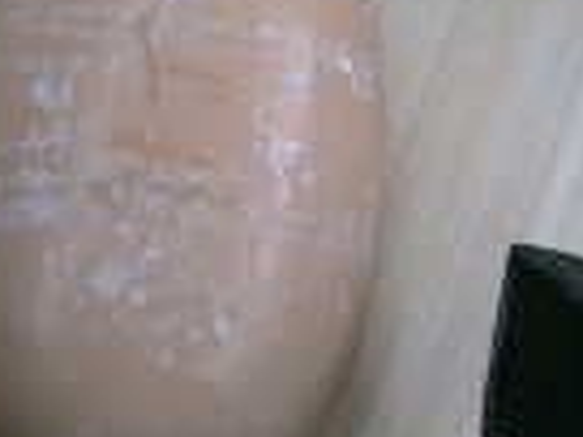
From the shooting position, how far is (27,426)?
10.7cm

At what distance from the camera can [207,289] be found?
11.1 cm

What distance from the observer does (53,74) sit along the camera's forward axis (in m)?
0.12

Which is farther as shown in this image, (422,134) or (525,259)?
(422,134)

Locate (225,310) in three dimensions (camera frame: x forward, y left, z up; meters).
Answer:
(0.111, 0.008, -0.011)

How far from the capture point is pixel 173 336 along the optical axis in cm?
10.9

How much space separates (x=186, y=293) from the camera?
0.11 meters

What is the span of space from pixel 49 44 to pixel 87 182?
2.0 centimetres

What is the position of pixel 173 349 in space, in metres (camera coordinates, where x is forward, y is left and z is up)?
(0.109, 0.014, -0.015)

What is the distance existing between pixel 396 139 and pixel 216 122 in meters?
0.04

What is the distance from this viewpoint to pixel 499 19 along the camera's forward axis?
15.7 cm

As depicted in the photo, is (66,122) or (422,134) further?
(422,134)

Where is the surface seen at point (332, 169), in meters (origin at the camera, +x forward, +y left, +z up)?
(0.120, -0.004, 0.006)

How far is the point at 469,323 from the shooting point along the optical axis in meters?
0.14

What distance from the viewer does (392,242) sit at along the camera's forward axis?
14.5cm

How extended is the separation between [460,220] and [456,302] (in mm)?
12

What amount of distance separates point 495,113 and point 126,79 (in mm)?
63

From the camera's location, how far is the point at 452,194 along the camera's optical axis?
14.8cm

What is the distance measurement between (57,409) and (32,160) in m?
0.03

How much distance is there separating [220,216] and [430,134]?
0.05 meters

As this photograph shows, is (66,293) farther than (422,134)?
No
